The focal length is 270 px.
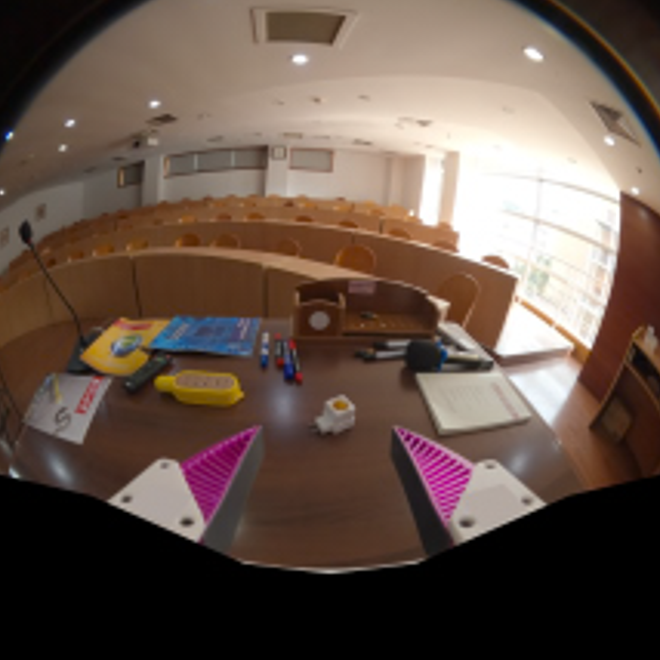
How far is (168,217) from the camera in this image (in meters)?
4.103

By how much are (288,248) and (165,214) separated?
3.472 metres

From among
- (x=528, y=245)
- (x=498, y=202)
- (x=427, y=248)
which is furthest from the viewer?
(x=498, y=202)

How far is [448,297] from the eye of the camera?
214.3 centimetres

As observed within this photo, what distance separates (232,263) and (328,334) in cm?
165.4

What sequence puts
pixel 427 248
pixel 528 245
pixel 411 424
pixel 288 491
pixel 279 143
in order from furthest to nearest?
pixel 279 143, pixel 528 245, pixel 427 248, pixel 411 424, pixel 288 491

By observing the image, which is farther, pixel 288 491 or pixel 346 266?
pixel 346 266

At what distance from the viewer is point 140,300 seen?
2.461 m

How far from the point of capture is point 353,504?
1.052ft

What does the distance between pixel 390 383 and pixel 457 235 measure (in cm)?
384.5

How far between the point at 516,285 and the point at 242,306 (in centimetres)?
252.3

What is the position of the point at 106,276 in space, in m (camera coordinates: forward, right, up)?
(2.261, -2.611, 0.626)

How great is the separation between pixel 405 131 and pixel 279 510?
4.845 meters

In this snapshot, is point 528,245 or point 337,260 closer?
point 337,260

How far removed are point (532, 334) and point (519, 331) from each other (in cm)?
21.8

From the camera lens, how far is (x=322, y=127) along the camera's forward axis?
3838 millimetres

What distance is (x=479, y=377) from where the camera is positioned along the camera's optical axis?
1.950 feet

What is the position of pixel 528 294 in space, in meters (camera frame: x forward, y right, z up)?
(3.899, 3.632, 0.644)

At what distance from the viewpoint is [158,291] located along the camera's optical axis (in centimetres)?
239.3

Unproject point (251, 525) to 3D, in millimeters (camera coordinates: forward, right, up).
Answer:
(272, -103, -257)

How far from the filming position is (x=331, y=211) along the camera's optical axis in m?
3.746

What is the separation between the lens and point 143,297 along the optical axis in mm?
2442
